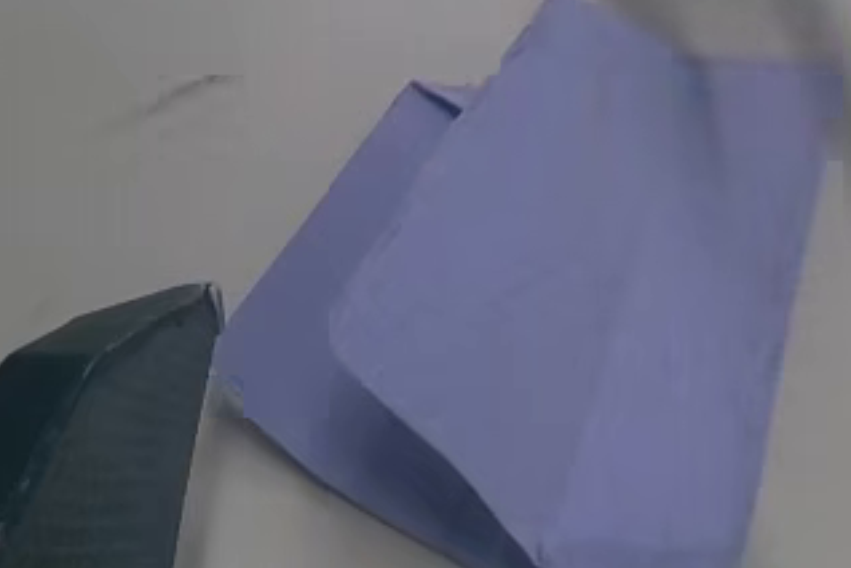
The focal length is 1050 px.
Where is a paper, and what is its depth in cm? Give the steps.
Location: (549, 269)
Edge pixels: (296, 240), (776, 381)
Apparent size = √((776 - 296)² + (381 - 240)²) = 500 px
Physical size ≈ 7.6 cm
Distance = focal length × physical size / apparent size = 1050 × 7.6 / 500 = 16.0 cm
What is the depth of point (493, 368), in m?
0.142
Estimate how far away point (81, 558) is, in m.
0.070
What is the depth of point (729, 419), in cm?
15.4
